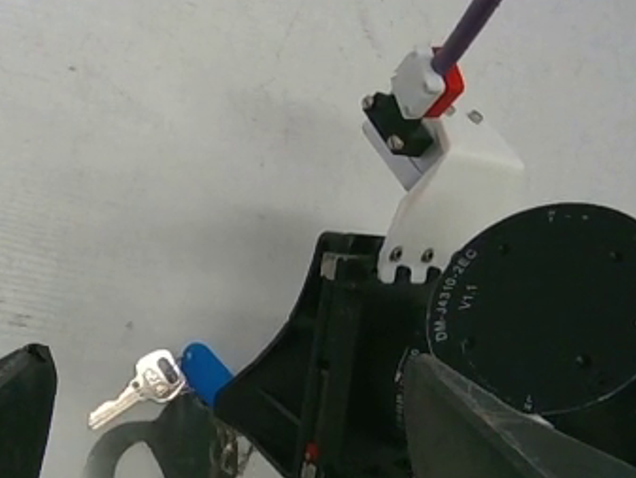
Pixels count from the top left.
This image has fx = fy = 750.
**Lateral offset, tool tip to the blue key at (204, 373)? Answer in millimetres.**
left by 19mm

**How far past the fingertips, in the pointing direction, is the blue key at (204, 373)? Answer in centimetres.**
12cm

